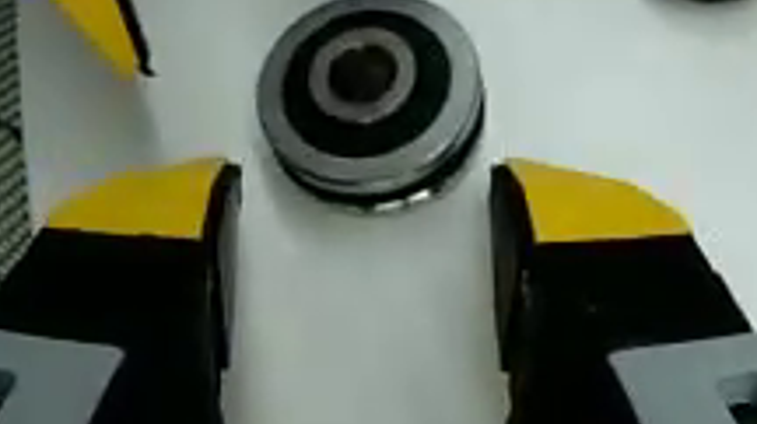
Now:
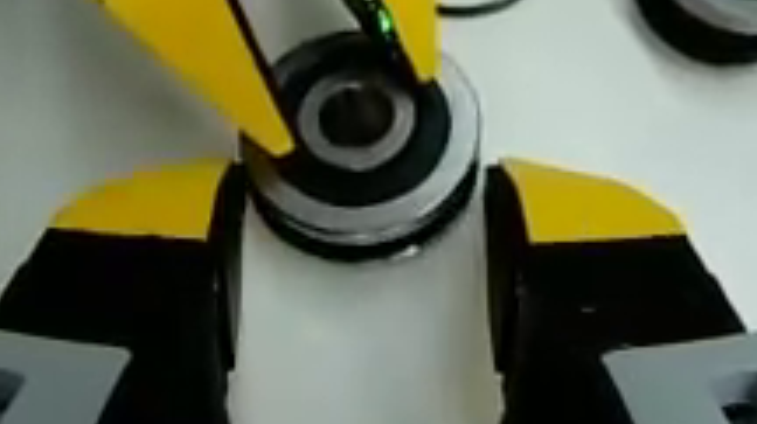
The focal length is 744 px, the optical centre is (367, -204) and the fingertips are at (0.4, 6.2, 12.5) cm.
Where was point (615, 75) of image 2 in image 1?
[607, 17]
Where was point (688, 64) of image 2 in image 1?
[677, 2]
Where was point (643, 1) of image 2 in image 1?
out of view
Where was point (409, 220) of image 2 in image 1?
[417, 165]
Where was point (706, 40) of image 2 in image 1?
out of view
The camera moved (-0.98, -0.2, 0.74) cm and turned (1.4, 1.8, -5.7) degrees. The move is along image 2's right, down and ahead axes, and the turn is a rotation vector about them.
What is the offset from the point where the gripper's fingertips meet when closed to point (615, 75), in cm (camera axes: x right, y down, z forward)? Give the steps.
In image 1: (607, 17)
Lens distortion: too large to triangulate
Estimated depth ~ 13.9 cm
Right of the camera ~ 5.1 cm
Down from the camera ~ 5.7 cm
Offset = (right, down, depth) - fingertips = (5.1, 5.7, 13.9) - (0.4, 6.2, 12.5) = (4.7, -0.5, 1.4) cm
Would closing now pinch that exact spot? maybe
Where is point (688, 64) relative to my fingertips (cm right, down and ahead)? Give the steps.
In image 1: (677, 2)
Lens distortion: too large to triangulate
Estimated depth ~ 13.8 cm
Right of the camera ~ 6.7 cm
Down from the camera ~ 5.6 cm
Offset = (right, down, depth) - fingertips = (6.7, 5.6, 13.8) - (0.4, 6.2, 12.5) = (6.3, -0.6, 1.3) cm
Would closing now pinch that exact spot? no
